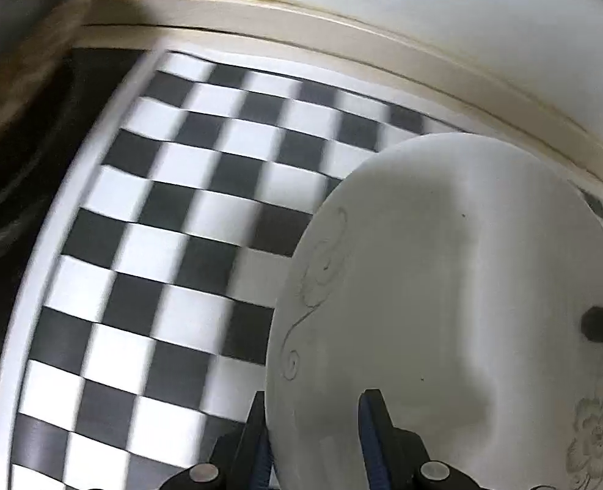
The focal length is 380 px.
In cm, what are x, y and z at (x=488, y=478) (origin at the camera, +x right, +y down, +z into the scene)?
(8.3, 10.0, 12.6)

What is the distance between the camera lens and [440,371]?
14.3 centimetres

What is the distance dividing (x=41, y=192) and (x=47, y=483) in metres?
0.200

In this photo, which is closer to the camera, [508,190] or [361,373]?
[361,373]

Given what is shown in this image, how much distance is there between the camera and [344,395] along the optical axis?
0.126 metres

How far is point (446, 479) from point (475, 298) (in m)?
0.103

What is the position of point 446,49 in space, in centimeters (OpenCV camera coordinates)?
(14.1, -20.2, 32.0)

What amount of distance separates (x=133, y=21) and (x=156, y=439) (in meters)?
0.412

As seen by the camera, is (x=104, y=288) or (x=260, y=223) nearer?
(x=104, y=288)

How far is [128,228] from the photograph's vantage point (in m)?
0.239

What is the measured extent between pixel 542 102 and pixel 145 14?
438mm

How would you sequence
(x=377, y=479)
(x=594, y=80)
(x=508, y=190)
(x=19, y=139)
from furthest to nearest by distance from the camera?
(x=594, y=80), (x=19, y=139), (x=508, y=190), (x=377, y=479)

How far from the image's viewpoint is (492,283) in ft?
0.509

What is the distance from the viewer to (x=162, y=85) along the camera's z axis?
0.295m

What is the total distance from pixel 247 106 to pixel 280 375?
0.253 m

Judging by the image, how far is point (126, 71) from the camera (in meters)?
0.290

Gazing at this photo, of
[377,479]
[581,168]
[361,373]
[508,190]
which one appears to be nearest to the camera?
[377,479]

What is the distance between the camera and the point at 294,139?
29.4 cm

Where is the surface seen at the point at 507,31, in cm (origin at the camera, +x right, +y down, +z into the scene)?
(18.9, -21.2, 27.4)

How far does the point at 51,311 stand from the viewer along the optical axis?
20.5 cm

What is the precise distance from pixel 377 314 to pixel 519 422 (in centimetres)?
8.9

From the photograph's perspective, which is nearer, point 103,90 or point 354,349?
point 354,349

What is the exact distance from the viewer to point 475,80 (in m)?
0.330
